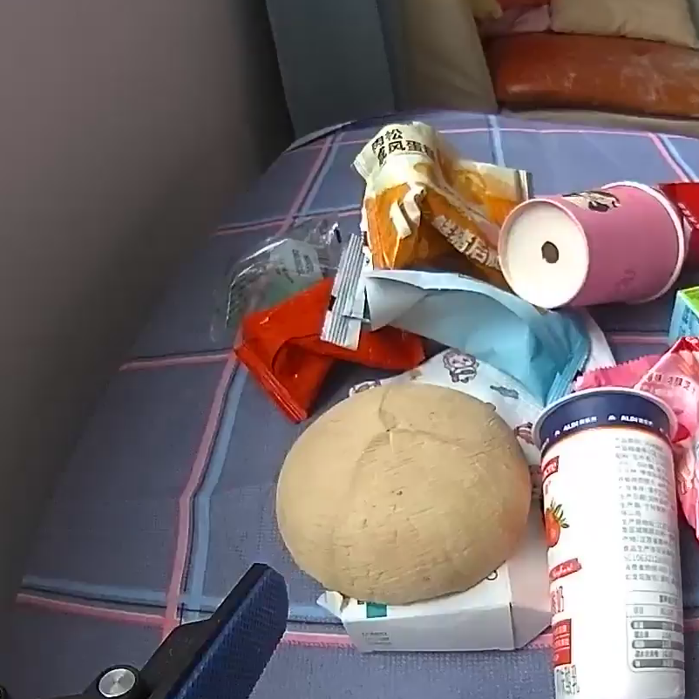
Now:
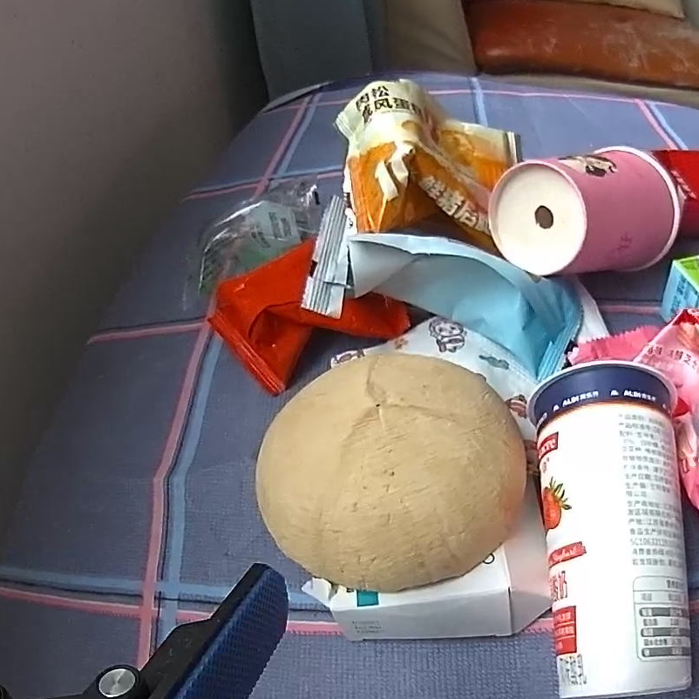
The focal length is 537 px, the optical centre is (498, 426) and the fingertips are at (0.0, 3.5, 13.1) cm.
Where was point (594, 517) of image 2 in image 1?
[590, 535]
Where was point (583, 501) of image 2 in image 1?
[580, 520]
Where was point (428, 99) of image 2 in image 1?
[441, 140]
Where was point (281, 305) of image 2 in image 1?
[303, 337]
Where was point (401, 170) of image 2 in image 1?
[413, 210]
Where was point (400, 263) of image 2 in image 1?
[413, 298]
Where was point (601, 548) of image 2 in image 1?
[596, 564]
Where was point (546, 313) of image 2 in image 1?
[553, 344]
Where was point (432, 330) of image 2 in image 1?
[446, 362]
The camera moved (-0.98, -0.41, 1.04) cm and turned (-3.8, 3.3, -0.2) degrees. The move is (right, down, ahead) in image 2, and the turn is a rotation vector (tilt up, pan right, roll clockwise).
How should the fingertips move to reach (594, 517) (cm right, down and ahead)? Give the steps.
Match in image 1: (590, 535)
Lens distortion: small
With the camera's turn undone = (590, 535) rotated by (3.8, -3.3, 0.2) degrees = (557, 498)
Parallax in x = 557 - 594 = -37 px
Pixels from centre = 557 - 498 = 59 px
Depth = (focal length * move right - pixels from centre * move ahead) / parallax = (537 * (-0.98) - 59 * 1.04) / (-37) = (-526.26 - 61.36) / (-37) = -587.62 / (-37) = 15.9 cm
Right of the camera = (x - centre x) * depth / focal length = (594 - 498) * 15.9 / 537 = 2.8 cm
Down from the camera = (y - centre y) * depth / focal length = (517 - 426) * 15.9 / 537 = 2.7 cm
Offset = (right, down, depth) - fingertips = (2.8, 2.7, 15.9) - (0.0, 3.5, 13.1) = (2.8, -0.8, 2.8) cm
Is that point where the fingertips would close? no
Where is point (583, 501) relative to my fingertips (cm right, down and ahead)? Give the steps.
Match in image 1: (580, 520)
Lens distortion: small
With the camera's turn undone = (580, 520) rotated by (3.8, -3.3, 0.2) degrees = (548, 483)
Parallax in x = 548 - 583 = -35 px
Pixels from centre = 548 - 498 = 50 px
Depth = (focal length * move right - pixels from centre * move ahead) / parallax = (537 * (-0.98) - 50 * 1.04) / (-35) = (-526.26 - 52) / (-35) = -578.26 / (-35) = 16.5 cm
Right of the camera = (x - centre x) * depth / focal length = (583 - 498) * 16.5 / 537 = 2.6 cm
Down from the camera = (y - centre y) * depth / focal length = (501 - 426) * 16.5 / 537 = 2.3 cm
Offset = (right, down, depth) - fingertips = (2.6, 2.3, 16.5) - (0.0, 3.5, 13.1) = (2.6, -1.2, 3.4) cm
Is that point where the fingertips would close? no
